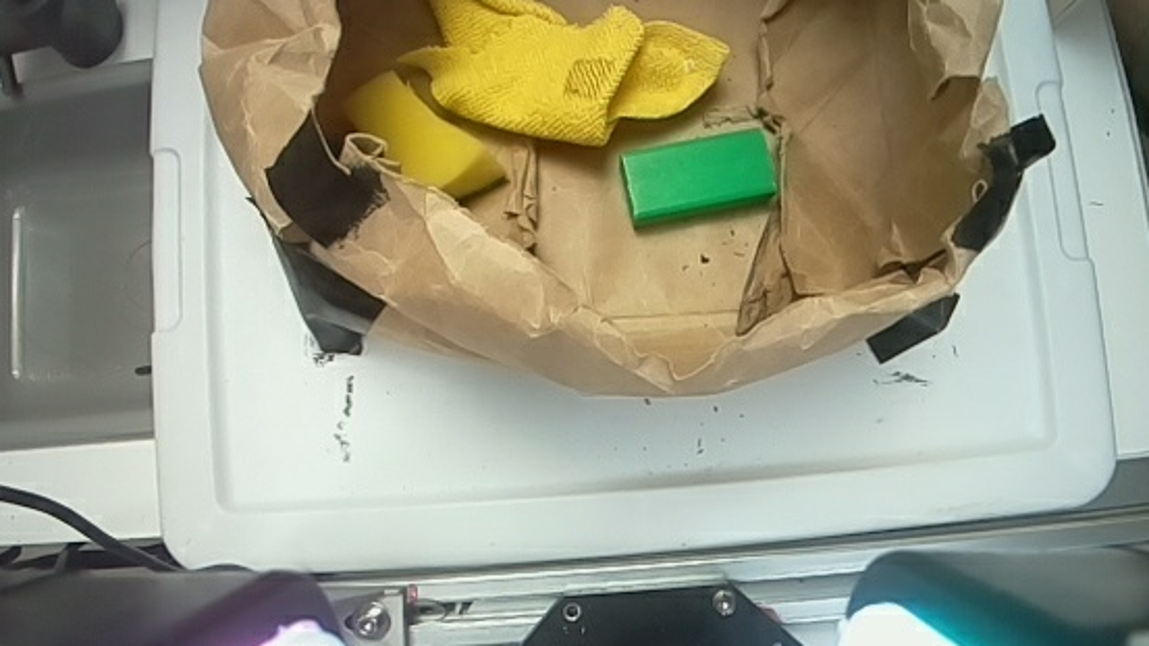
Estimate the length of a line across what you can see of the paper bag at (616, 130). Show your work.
Actual size ≈ 22.8 cm
Opposite edges: (219, 130), (1004, 130)
Size in the image = 1004 - 219 = 785 px
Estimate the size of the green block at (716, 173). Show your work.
Actual size ≈ 6.3 cm
Opposite edges: (629, 190), (774, 162)
Size in the image = √((774 - 629)² + (190 - 162)²) = 148 px
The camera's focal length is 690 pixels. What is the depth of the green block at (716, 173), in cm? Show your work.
Depth = focal length × actual size / size in the image = 690 × 6.3 / 148 = 29.4 cm
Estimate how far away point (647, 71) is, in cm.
28.8
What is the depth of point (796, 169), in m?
0.289
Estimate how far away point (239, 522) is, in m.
0.292
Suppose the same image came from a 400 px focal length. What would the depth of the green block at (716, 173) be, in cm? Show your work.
Depth = focal length × actual size / size in the image = 400 × 6.3 / 148 = 17.0 cm
